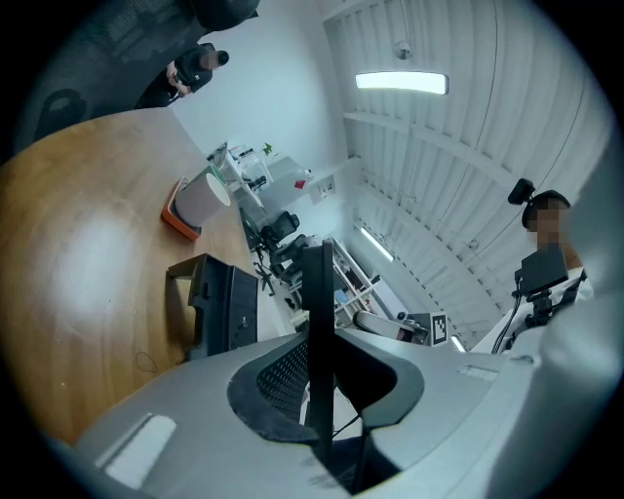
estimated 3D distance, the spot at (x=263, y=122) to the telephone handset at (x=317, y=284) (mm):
2380
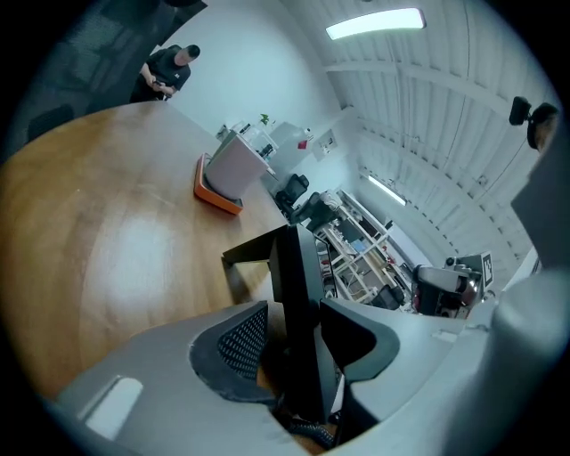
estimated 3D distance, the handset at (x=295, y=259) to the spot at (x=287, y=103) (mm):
2503
